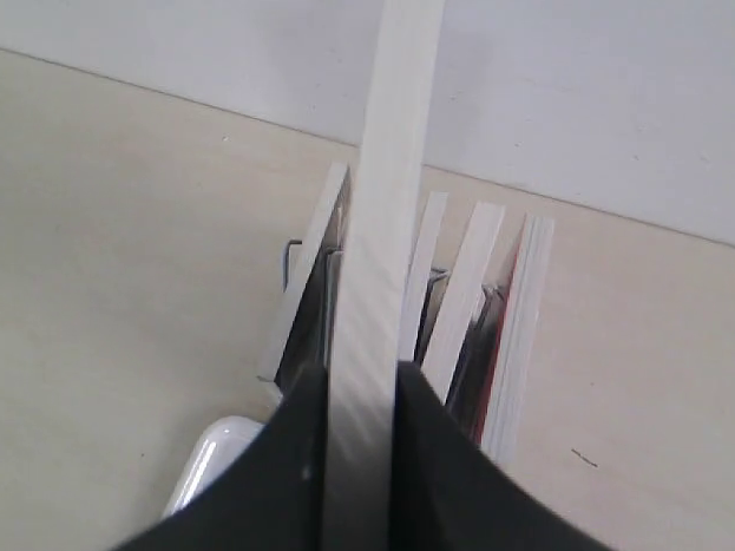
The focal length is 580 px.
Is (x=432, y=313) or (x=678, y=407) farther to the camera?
(x=678, y=407)

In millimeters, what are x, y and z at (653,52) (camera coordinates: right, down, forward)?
(194, -152, 394)

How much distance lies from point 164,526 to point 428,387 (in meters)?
0.053

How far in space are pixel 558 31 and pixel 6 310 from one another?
0.553 metres

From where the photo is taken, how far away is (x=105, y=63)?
2.136ft

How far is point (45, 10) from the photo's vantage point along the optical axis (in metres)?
0.595

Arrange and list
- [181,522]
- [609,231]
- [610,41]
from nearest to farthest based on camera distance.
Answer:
[181,522] → [610,41] → [609,231]

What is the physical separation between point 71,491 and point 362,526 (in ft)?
1.639

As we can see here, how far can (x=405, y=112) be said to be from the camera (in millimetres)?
97

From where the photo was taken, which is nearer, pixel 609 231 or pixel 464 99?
pixel 464 99

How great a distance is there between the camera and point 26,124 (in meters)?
0.664

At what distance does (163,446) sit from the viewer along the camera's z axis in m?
0.511

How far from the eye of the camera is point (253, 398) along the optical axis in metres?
0.523

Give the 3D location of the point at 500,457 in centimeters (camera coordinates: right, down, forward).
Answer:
(6.6, 9.0, 29.6)

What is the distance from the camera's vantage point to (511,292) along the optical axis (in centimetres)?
32.4

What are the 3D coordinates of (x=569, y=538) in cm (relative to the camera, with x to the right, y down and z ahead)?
(2.2, 2.8, 6.5)

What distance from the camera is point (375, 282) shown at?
95mm

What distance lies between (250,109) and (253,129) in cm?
2.3

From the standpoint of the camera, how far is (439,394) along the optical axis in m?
0.306

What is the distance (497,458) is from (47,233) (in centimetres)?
52.0

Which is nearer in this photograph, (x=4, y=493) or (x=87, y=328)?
(x=4, y=493)

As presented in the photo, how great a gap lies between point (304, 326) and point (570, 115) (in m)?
0.291

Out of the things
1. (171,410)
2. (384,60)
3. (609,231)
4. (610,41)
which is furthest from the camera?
(609,231)
